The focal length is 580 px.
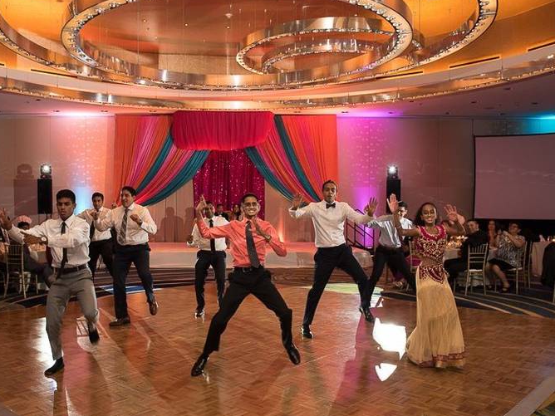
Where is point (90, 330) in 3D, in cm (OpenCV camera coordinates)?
(-173, 114, 520)

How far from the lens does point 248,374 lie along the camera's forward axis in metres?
4.50

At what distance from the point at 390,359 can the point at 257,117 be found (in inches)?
364

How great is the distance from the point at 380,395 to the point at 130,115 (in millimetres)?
11005

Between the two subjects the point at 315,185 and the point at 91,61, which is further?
the point at 315,185

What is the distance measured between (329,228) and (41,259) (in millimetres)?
5039

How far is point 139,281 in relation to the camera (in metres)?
9.58

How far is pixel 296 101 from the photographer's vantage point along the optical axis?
12424mm

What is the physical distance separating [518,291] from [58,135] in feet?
35.1

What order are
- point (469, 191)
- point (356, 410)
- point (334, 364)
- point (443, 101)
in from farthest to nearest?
1. point (469, 191)
2. point (443, 101)
3. point (334, 364)
4. point (356, 410)

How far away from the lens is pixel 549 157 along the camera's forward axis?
1393cm

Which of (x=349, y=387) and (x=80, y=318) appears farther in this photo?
(x=80, y=318)

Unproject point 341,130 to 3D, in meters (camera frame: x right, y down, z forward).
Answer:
(1.59, -1.95, 14.79)

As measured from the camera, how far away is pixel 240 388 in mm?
4152

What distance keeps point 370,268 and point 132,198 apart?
7.27m

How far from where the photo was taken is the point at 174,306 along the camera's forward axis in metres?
7.31

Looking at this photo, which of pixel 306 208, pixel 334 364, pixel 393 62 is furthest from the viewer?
pixel 393 62

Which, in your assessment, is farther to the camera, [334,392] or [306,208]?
[306,208]

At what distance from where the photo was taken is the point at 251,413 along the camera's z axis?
3.67 metres

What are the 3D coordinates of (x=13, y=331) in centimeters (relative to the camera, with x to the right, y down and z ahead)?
(-276, 130, 581)

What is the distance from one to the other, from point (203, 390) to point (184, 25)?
26.5 feet

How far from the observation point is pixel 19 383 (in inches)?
164

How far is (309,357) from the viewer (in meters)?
5.00
